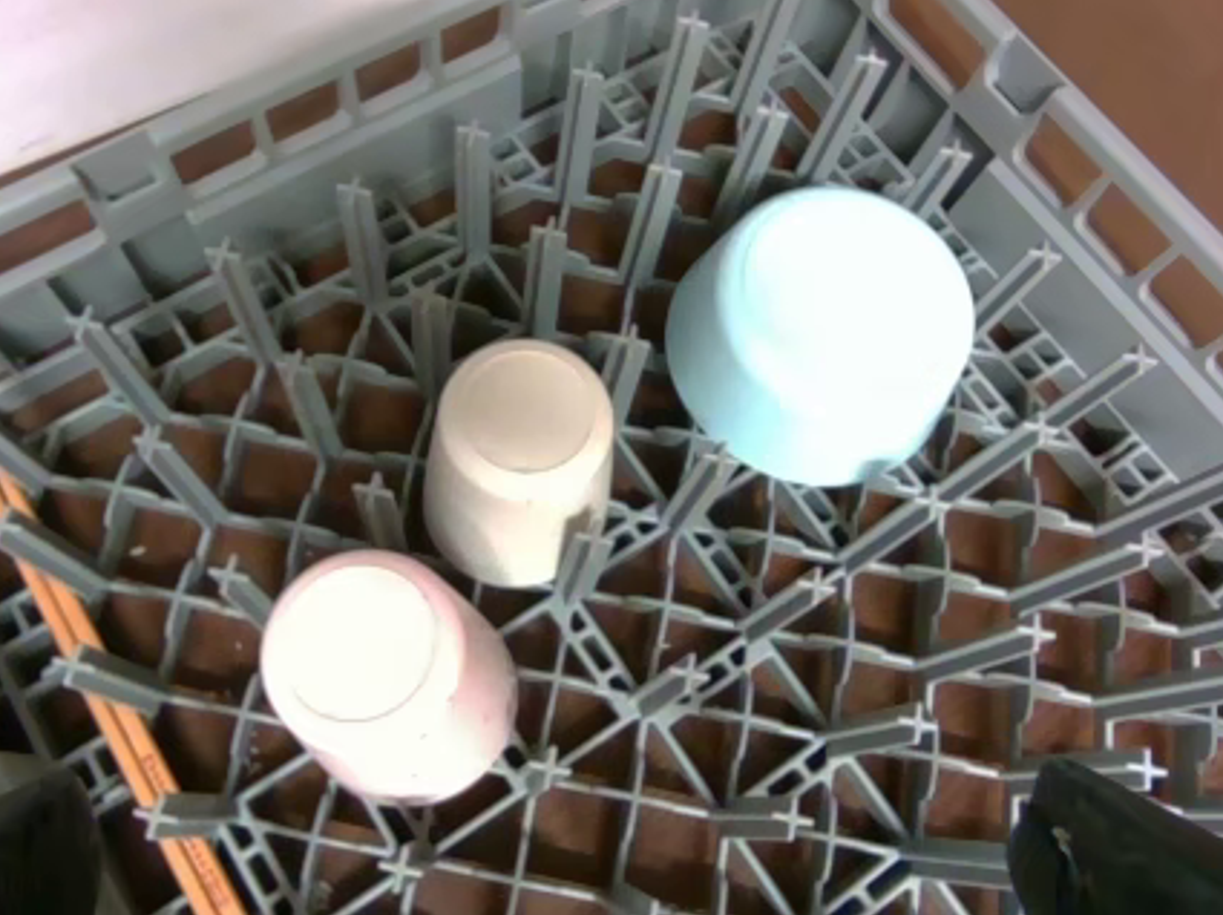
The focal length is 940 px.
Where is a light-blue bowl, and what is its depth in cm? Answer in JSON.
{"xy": [821, 306], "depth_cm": 33.6}
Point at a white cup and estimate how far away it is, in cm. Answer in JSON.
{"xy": [387, 660], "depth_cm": 25.2}
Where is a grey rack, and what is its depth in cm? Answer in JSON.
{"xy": [1109, 588], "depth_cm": 39.1}
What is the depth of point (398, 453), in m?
0.401
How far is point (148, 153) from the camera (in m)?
0.344
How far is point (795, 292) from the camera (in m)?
0.337
